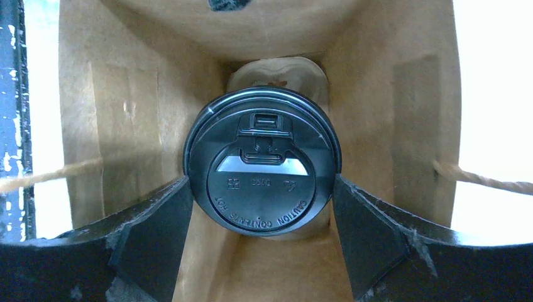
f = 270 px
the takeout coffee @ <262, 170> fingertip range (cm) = 2.4
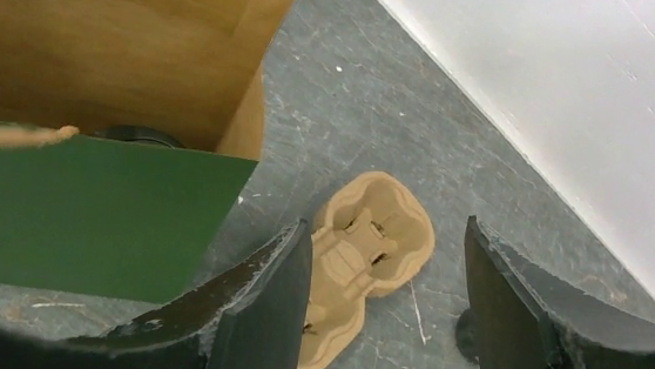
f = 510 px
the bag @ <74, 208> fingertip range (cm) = 21.0
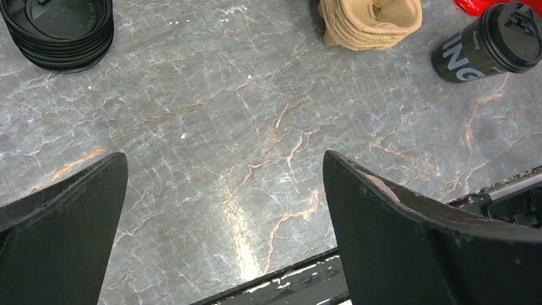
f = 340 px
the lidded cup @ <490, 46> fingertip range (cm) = 41.1
